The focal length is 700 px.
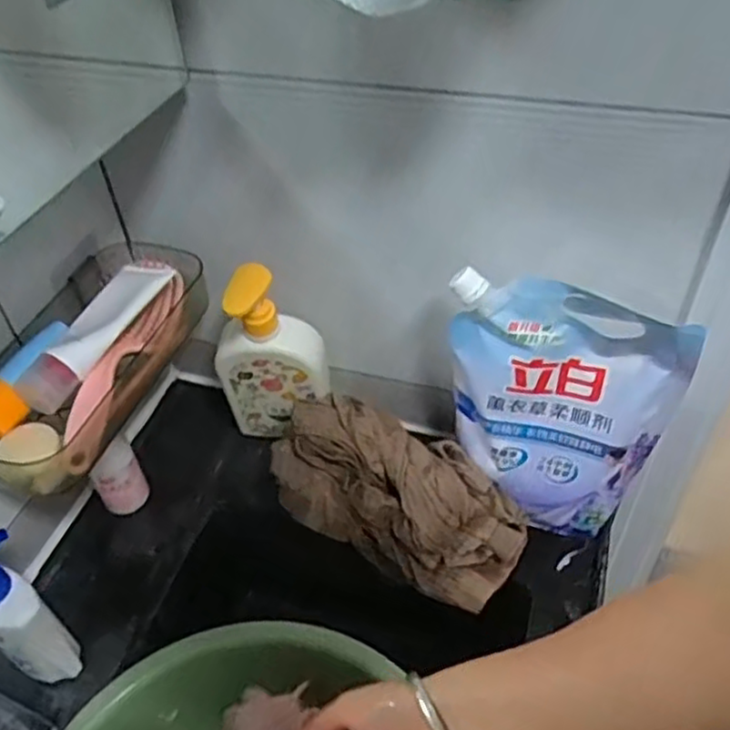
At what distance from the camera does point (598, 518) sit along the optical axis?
0.637 m

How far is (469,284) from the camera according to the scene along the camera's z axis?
54.1 centimetres

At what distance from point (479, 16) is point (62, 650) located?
0.567m

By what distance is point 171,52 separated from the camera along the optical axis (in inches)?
20.88

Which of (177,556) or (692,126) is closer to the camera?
(692,126)

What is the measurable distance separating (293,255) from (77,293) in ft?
0.666

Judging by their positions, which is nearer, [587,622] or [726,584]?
[726,584]

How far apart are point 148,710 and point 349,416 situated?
0.967 ft

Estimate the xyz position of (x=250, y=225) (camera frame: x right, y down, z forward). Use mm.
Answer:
(-102, -125, 628)

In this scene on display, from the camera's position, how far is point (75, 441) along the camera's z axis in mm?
533

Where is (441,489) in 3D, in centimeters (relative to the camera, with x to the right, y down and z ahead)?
(6.7, 10.8, 60.7)

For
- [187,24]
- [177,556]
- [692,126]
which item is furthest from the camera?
[177,556]

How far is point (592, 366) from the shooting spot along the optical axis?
0.549m

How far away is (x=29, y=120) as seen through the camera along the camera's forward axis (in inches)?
25.58

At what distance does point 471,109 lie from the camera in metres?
0.498

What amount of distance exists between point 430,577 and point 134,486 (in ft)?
0.973

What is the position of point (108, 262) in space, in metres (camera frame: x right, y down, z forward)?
(-0.253, -0.101, 0.691)

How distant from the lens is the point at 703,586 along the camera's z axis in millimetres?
371

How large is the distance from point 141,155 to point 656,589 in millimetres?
532

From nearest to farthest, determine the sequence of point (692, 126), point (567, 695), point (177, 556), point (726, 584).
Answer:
point (726, 584)
point (567, 695)
point (692, 126)
point (177, 556)

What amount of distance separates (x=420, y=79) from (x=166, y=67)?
0.204 meters

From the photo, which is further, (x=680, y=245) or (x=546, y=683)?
(x=680, y=245)

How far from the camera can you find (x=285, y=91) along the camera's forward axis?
534 millimetres
